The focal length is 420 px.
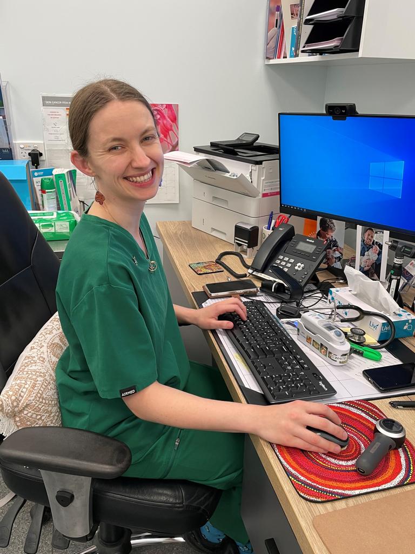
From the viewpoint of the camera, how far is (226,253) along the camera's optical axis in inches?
64.1

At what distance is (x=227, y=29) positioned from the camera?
1991 mm

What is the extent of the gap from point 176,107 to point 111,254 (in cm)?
149

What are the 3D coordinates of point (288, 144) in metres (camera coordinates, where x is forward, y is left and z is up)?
(1.50, -0.29, 0.47)

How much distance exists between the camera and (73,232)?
888mm

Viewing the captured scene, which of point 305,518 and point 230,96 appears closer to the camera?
point 305,518

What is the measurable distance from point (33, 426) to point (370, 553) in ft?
2.13

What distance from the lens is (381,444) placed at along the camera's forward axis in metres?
0.67

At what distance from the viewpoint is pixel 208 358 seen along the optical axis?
5.05 feet

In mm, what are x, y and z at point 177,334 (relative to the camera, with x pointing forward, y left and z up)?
(1110, 79, -152)

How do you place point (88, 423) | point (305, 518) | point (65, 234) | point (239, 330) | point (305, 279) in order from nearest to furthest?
point (305, 518), point (88, 423), point (239, 330), point (305, 279), point (65, 234)

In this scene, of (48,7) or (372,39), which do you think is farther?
(48,7)

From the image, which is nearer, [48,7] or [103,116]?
[103,116]

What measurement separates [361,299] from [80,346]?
755mm

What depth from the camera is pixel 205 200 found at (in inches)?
73.3

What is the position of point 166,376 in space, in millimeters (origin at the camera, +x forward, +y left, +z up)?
(943, 92, -224)

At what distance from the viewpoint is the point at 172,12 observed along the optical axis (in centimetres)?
191

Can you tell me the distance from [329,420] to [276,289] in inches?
23.0

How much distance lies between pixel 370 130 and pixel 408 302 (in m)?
0.51

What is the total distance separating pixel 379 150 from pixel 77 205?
4.54 ft

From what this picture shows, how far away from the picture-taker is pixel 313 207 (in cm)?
148

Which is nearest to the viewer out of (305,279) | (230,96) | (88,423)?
(88,423)

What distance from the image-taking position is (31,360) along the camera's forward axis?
92 cm
